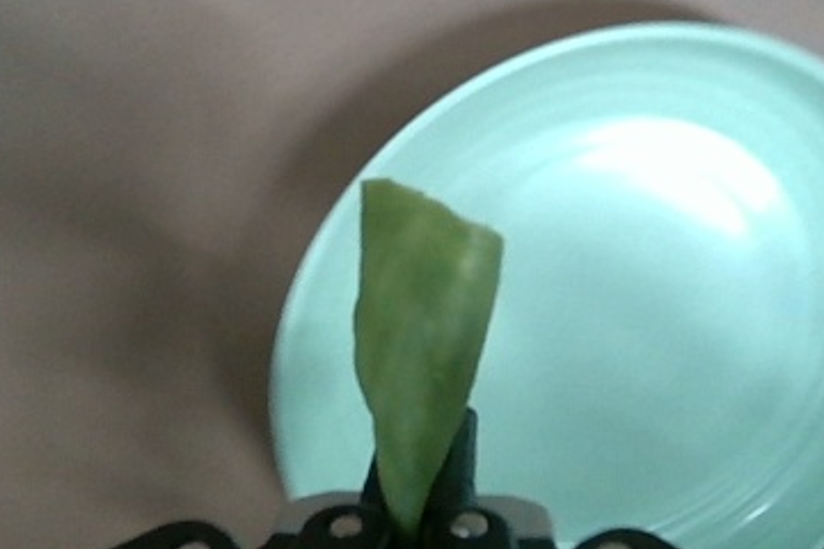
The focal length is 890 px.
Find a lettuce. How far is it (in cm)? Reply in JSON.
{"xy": [415, 357], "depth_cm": 12.5}
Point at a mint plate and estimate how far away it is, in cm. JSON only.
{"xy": [751, 275], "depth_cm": 25.7}
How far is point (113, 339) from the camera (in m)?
0.232
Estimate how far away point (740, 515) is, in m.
0.274
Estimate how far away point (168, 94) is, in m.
0.218
